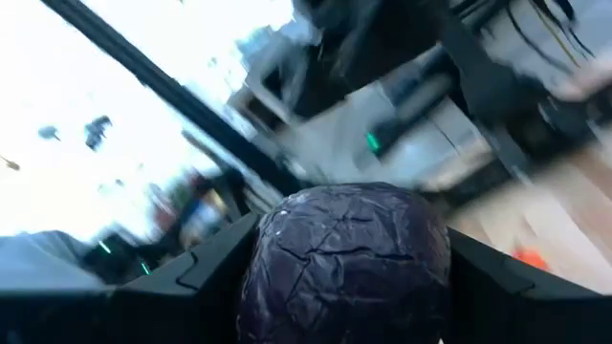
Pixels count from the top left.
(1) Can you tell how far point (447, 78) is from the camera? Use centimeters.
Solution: The depth is 81.4 cm.
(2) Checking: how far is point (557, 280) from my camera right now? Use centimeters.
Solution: That's 6.3 cm.
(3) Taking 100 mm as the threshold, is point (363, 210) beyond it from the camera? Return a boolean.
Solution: false
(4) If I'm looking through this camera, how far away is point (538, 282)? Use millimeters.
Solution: It's roughly 61 mm from the lens.
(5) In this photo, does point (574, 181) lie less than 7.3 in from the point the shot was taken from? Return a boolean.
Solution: false
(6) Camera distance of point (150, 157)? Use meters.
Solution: The depth is 3.135 m.
